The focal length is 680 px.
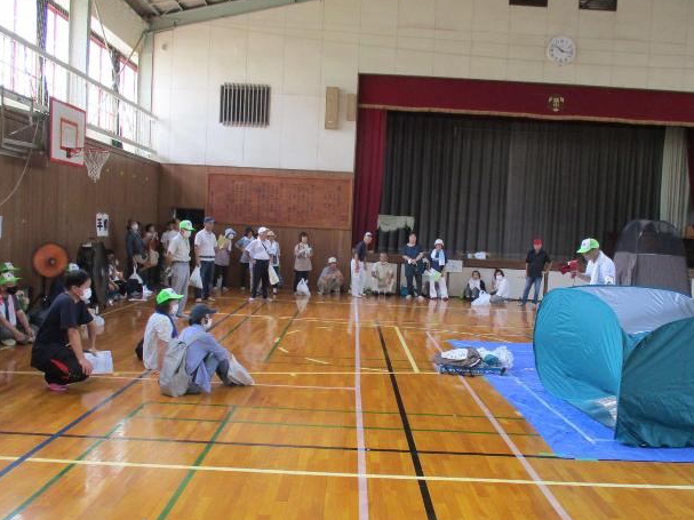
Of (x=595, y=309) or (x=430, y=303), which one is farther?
(x=430, y=303)

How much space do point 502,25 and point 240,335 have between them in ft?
38.9

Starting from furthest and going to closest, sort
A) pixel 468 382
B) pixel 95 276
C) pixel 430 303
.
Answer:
pixel 430 303, pixel 95 276, pixel 468 382

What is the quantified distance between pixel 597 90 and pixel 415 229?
243 inches

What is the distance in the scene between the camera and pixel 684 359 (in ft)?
17.2

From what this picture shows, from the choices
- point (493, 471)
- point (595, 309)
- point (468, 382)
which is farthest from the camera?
point (468, 382)

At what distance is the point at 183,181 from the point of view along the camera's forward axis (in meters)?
17.5

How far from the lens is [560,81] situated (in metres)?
17.4

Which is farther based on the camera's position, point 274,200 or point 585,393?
point 274,200

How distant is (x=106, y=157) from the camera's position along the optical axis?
12661 mm

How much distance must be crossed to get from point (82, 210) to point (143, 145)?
15.3 ft

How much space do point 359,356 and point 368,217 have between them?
9.53m

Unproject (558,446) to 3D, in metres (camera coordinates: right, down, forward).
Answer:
(1.65, 1.46, 5.24)

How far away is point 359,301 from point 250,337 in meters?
6.23

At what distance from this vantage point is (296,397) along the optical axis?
6479mm

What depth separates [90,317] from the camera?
6.53 metres

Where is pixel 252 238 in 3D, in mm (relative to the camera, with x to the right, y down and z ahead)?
(-2260, -517, 16142)

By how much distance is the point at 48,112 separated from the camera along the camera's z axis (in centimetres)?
1029

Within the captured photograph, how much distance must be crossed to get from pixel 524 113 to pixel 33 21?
11.5 metres

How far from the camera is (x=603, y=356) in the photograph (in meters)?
5.83

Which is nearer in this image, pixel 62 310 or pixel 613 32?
pixel 62 310

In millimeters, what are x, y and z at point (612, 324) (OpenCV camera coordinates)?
(2178, 526, 5501)

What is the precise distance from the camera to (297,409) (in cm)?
604
